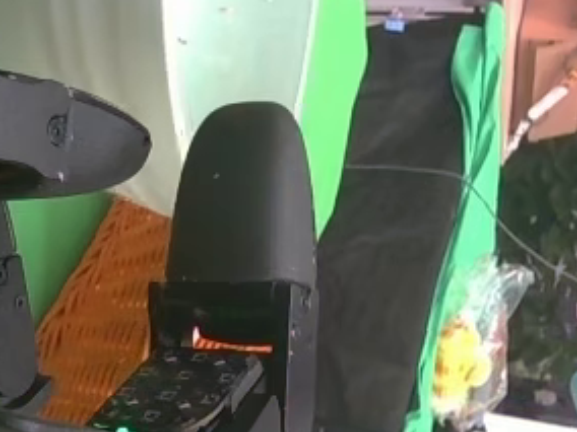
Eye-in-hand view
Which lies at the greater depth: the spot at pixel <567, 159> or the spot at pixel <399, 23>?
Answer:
The spot at pixel <567, 159>.
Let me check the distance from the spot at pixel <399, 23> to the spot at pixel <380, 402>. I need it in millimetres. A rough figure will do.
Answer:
687 millimeters.
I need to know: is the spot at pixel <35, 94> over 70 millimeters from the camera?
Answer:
Yes.
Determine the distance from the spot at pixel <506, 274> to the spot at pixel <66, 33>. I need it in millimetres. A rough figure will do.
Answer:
965 millimeters.
